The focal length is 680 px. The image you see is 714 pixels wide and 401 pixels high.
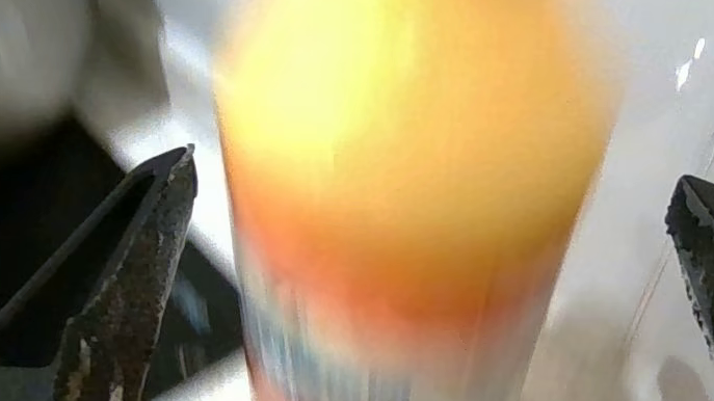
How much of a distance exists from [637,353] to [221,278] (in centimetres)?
19.4

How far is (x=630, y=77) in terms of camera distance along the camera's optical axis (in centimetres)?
20.7

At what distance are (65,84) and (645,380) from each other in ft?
1.112

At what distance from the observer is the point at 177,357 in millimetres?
297

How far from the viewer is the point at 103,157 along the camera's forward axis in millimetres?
408

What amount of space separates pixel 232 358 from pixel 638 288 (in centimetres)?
17.2

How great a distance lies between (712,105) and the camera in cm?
19.1

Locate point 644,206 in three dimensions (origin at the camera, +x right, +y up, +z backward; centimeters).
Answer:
(9.5, -0.2, -22.1)

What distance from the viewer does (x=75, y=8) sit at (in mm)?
382

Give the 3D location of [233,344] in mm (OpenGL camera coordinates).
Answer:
(-56, -65, -305)

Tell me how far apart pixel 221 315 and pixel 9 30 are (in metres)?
0.178

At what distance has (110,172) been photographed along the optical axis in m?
0.397

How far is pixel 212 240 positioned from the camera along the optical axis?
1.179 feet

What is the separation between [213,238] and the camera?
36.1 centimetres

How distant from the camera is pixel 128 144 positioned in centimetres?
42.6

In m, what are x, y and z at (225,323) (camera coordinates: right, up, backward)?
(-0.061, -0.057, -0.314)

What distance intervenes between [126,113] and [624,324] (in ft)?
1.132
